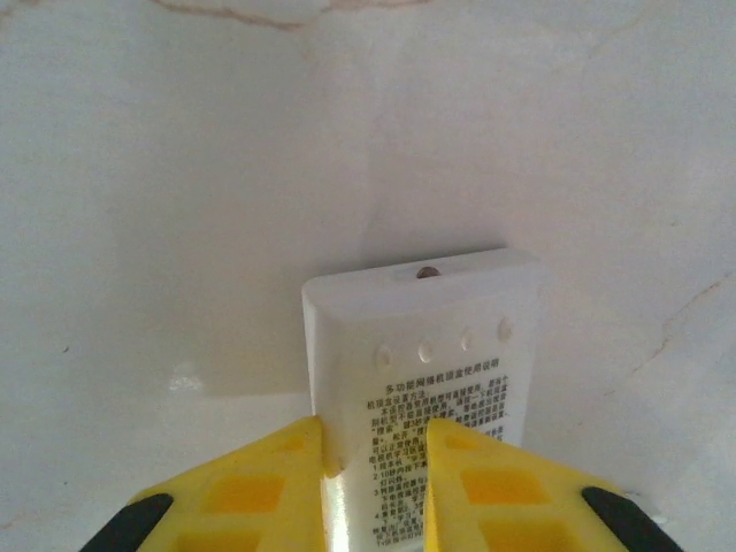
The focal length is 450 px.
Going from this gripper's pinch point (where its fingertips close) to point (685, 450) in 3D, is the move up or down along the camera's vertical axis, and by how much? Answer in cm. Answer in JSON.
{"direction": "down", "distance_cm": 2.5}

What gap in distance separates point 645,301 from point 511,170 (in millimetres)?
58

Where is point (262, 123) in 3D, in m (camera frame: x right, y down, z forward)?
(-0.018, -0.026, 0.079)

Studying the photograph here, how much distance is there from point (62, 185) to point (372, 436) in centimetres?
6.8

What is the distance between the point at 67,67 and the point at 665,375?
0.531 feet

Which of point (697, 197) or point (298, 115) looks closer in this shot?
point (298, 115)

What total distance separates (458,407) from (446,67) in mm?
64

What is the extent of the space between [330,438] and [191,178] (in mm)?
53

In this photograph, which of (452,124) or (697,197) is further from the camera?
(697,197)

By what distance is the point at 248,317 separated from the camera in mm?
93

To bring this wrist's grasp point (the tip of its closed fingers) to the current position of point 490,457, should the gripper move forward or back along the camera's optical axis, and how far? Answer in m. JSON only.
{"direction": "back", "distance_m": 0.020}

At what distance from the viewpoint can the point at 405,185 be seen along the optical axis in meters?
0.090

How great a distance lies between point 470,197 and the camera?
0.309 ft

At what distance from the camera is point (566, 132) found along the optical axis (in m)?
0.094

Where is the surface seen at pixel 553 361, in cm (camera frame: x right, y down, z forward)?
(4.9, 2.3, 12.0)

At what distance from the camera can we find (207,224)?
83 millimetres

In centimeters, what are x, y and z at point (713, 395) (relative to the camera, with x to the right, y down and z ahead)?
(11.1, 3.8, 14.4)

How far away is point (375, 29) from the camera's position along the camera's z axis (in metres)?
0.077

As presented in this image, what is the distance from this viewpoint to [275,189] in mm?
84

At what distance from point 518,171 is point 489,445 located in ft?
0.180

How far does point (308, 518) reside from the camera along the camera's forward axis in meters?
0.060

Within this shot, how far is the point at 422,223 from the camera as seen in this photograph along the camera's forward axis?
0.308ft

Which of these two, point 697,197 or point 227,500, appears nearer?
point 227,500

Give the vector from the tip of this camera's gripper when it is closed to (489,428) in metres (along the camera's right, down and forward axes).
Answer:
(0.024, -0.003, 0.001)

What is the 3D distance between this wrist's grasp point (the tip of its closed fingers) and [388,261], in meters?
0.038
